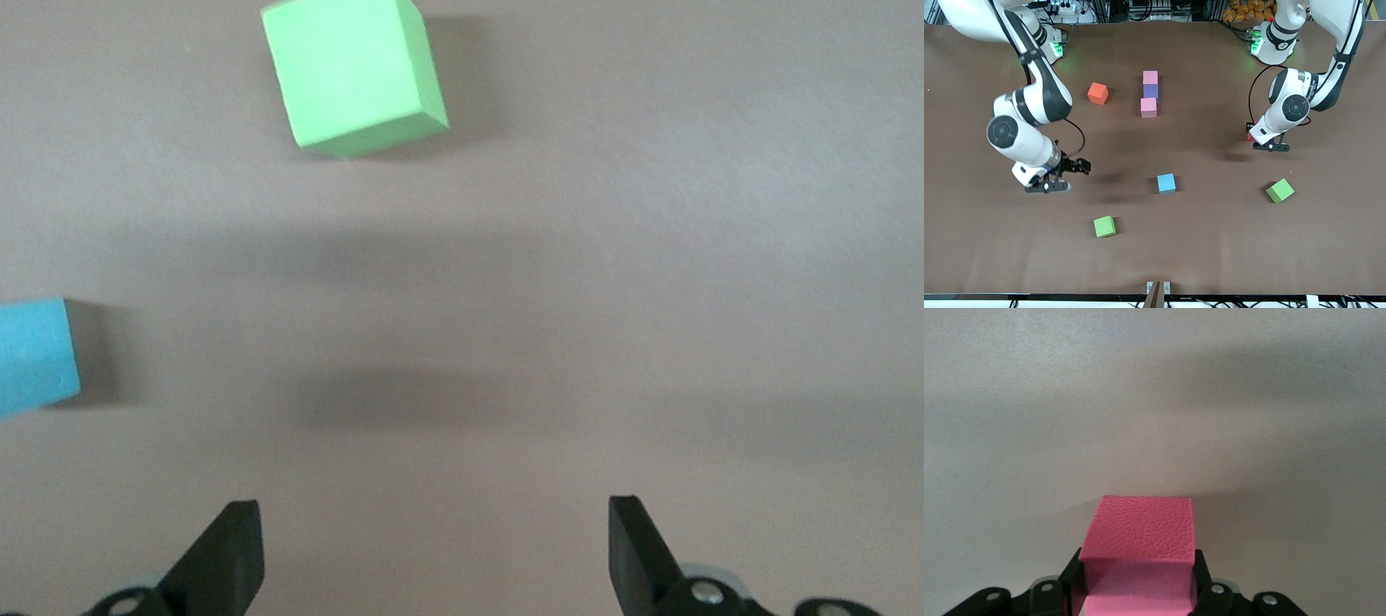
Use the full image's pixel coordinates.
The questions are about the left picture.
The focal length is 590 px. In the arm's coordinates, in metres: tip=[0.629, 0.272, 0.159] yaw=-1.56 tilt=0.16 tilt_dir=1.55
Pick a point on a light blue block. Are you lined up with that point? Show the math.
Light blue block: at (28, 358)
Spot straight below the gripper: (500, 366)
Offset right in the image ≈ -0.261 m
Offset up in the image ≈ 0.007 m
Image right, in the arm's axes = (cos(yaw), sin(yaw)) = (cos(-1.56), sin(-1.56)) = (0.011, -1.000)
Image up, in the arm's axes = (-sin(yaw), cos(yaw)) = (1.000, 0.011)
Move = offset right × image right + offset up × image up = -0.261 × (0.011, -1.000) + 0.007 × (1.000, 0.011) = (0.004, 0.261) m
Target = tip + move = (0.629, 0.272) + (0.004, 0.261) = (0.633, 0.533) m
Length of the move = √(0.004² + 0.261²) = 0.261 m
Lined up (within 0.02 m)? 0.261 ≥ 0.02, so no
